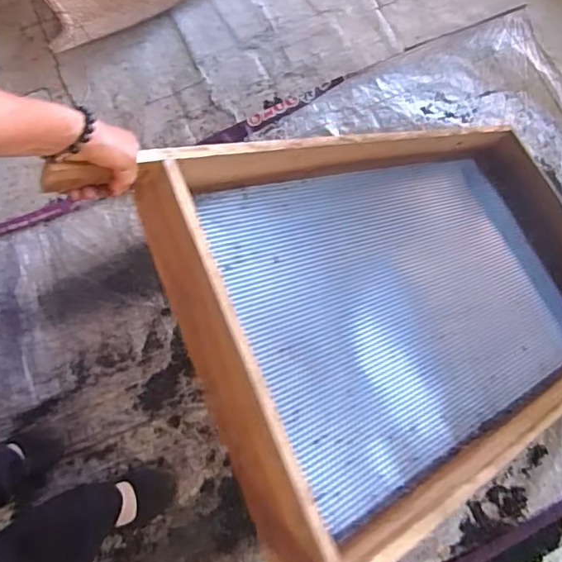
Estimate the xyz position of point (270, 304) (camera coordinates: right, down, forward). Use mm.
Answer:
(-12, 27, 752)

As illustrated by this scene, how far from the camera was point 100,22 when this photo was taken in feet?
4.126

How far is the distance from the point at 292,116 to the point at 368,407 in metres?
0.758

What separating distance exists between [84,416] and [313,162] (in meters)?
0.707

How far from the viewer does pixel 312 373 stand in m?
0.745

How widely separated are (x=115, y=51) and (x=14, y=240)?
1.683ft

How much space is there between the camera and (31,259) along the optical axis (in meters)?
1.196

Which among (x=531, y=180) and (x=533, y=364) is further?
(x=531, y=180)

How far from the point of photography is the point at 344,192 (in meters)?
0.887

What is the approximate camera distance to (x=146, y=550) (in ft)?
3.540

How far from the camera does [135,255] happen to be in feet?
3.957

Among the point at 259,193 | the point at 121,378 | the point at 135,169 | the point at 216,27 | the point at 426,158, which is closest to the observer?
the point at 135,169

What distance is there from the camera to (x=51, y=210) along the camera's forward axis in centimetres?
121.8

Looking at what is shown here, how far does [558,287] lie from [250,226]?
68.5 cm

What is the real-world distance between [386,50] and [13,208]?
3.155 ft

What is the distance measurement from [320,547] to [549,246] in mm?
812

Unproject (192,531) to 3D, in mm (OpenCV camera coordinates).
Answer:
(-161, 456, 1084)

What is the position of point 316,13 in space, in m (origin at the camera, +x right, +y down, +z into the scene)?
(0.092, -0.701, 1.292)

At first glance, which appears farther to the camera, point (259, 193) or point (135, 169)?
point (259, 193)

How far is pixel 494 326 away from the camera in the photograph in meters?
0.944

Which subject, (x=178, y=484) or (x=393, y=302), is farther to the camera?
(x=178, y=484)

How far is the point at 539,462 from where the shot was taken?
106.9 centimetres

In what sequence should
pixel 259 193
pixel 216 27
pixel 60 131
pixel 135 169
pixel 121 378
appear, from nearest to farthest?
pixel 60 131
pixel 135 169
pixel 259 193
pixel 121 378
pixel 216 27
